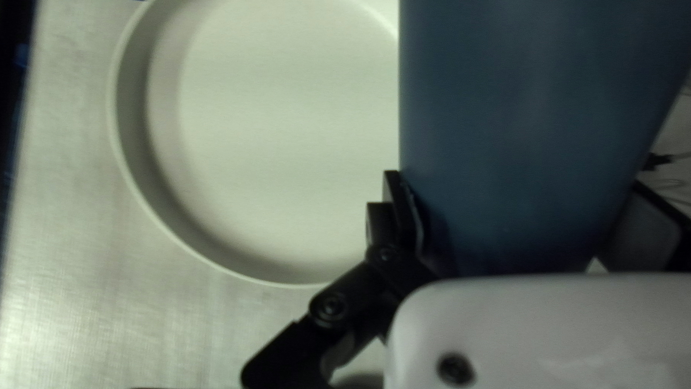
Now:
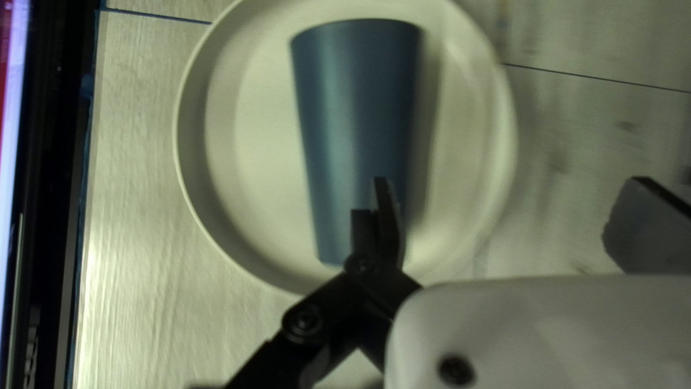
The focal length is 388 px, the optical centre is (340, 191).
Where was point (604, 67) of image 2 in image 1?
hidden
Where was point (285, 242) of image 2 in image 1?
[236, 220]
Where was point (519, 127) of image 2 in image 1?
hidden
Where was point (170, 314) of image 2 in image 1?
[104, 302]
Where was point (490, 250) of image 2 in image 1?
hidden
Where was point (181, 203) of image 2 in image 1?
[120, 178]
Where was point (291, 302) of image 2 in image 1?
[244, 285]
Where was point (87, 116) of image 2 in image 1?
[19, 86]
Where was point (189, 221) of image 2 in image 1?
[129, 198]
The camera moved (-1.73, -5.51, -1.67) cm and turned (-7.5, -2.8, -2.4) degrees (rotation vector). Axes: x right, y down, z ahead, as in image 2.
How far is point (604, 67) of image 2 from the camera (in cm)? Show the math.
In image 1: hidden, so can't triangulate
Estimated depth ≈ 33.0 cm
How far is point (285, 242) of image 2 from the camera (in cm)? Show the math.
In image 1: (236, 220)
Lens distortion: small
With the camera's turn undone = (236, 220) rotated by (7.5, 2.8, 2.4) degrees = (256, 165)
Disparity in y = 165 - 242 = -77 px
Pixels from centre = 165 - 191 = -26 px
Depth = (focal length * move down - pixels from centre * move ahead) / disparity = (388 * (-5.51) - (-26) * (-1.67)) / (-77) = (-2137.88 - 43.42) / (-77) = -2181.3 / (-77) = 28.3 cm
